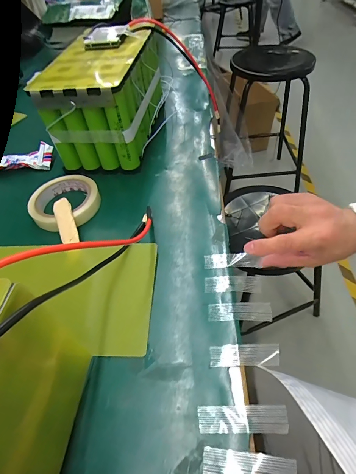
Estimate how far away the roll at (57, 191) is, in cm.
44.3
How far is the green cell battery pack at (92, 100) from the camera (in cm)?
51.5
